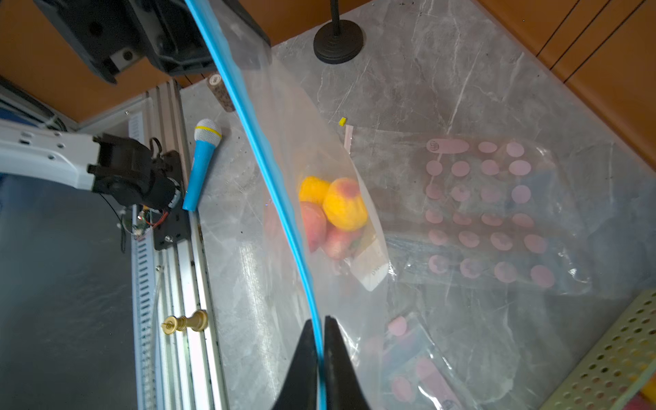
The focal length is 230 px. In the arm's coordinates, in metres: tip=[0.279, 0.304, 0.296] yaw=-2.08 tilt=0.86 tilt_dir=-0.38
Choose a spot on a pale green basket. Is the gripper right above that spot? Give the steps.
Pale green basket: at (586, 389)
Going straight down, the gripper lands at: (349, 308)
Offset right in the image ≈ 0.258 m
Offset up in the image ≈ -0.072 m
Image right, in the arm's axes = (cos(yaw), sin(yaw)) = (cos(-2.08), sin(-2.08)) = (-0.487, -0.873)
Image up, in the arm's axes = (-sin(yaw), cos(yaw)) = (0.873, -0.487)
Move = offset right × image right + offset up × image up = 0.258 × (-0.487, -0.873) + (-0.072) × (0.873, -0.487) = (-0.189, -0.190) m
New position = tip + move = (0.279, 0.304) + (-0.189, -0.190) = (0.090, 0.114) m
Length of the move = √((-0.189)² + (-0.190)²) = 0.268 m
Lined up (within 0.02 m)? 0.268 ≥ 0.02, so no
